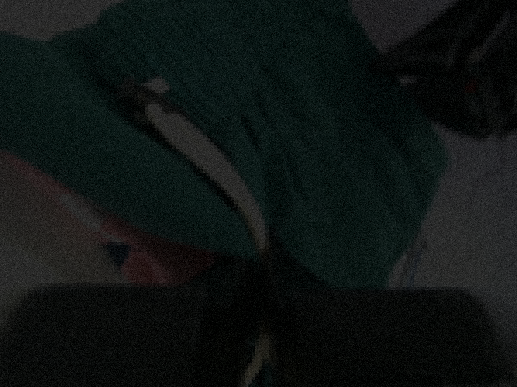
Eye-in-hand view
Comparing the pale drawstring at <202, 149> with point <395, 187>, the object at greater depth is point <395, 187>.
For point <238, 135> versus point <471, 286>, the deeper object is point <471, 286>.
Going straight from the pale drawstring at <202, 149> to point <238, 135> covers 4.0 cm.
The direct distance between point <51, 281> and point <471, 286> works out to 53.8 cm.
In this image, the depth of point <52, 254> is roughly 15.4 cm.
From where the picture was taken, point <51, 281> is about 15.1 cm away.
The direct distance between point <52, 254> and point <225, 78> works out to 12.0 cm.
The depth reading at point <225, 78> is 15.0 cm.
